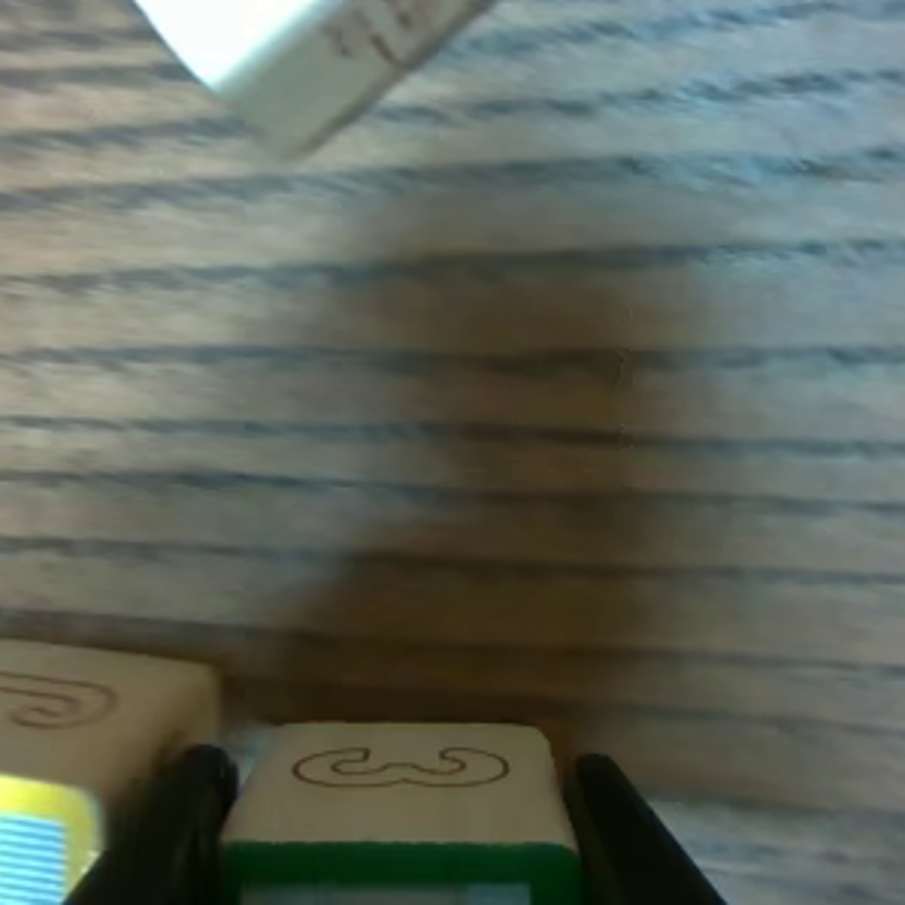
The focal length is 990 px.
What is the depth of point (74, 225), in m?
0.107
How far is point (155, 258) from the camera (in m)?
0.106
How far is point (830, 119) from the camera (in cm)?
9.6
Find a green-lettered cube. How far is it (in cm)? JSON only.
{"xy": [401, 861], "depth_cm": 7.4}
